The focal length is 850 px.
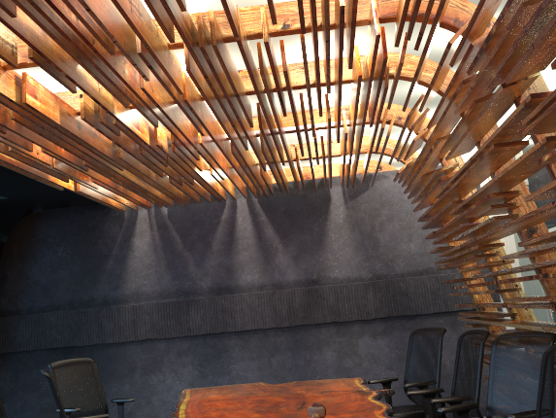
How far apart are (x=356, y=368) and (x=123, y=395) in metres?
2.92

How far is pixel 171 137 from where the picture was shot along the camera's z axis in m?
7.03

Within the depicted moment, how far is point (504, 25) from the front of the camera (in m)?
4.06

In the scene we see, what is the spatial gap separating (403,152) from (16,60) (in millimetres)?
4484

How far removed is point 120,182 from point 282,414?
3.60m

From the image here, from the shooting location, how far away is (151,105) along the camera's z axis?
19.1 feet

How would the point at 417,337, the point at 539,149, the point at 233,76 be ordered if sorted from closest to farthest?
the point at 539,149 < the point at 233,76 < the point at 417,337

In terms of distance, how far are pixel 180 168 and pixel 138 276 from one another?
3.03 metres

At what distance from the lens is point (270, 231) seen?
11.2m

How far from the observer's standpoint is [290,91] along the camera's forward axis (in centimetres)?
574

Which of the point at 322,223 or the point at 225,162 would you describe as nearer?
the point at 225,162

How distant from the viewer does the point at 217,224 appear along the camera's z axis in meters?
11.3

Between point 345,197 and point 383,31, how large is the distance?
239 inches

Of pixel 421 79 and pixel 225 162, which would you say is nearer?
pixel 421 79

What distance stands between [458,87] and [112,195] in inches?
221

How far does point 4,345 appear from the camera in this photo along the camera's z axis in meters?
11.2

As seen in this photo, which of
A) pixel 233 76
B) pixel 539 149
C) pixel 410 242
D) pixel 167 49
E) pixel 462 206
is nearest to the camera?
pixel 539 149

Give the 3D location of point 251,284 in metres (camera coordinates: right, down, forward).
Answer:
(-0.34, 0.94, 11.15)

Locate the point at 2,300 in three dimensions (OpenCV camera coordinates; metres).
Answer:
(-3.62, 1.20, 11.33)

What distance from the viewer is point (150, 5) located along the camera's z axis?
3835mm

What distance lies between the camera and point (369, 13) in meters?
4.95

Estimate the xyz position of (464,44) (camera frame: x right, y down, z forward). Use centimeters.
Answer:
(101, -88, 458)
